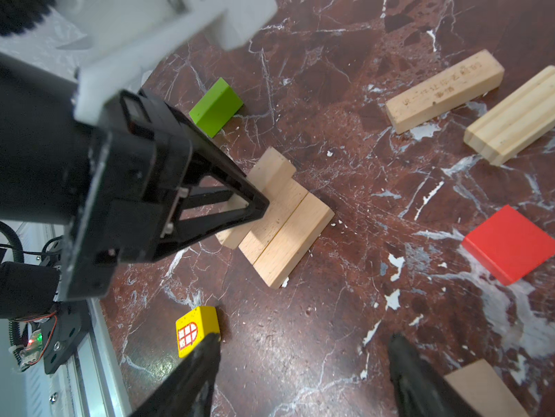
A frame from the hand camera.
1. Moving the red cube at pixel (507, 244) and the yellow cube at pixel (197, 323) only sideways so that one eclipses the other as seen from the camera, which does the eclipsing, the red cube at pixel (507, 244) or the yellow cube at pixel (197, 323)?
the red cube
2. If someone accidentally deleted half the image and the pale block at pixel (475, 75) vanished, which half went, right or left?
right
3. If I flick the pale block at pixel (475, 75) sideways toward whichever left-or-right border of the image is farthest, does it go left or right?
left
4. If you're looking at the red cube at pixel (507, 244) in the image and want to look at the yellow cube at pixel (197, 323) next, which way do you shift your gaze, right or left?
left
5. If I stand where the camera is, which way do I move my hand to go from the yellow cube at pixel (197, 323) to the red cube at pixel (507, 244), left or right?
right
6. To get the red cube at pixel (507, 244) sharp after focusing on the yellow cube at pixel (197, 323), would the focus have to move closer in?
yes
